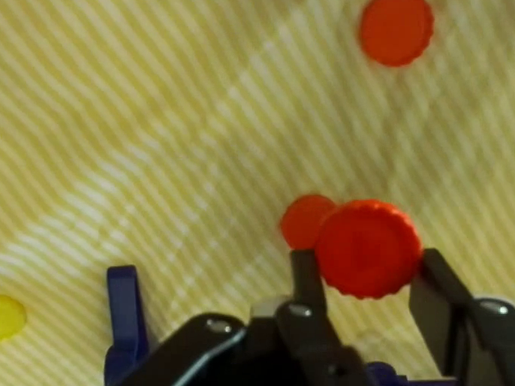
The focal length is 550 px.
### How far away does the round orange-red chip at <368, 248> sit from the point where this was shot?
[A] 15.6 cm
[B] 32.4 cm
[A]

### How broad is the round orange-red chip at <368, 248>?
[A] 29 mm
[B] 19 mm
[A]

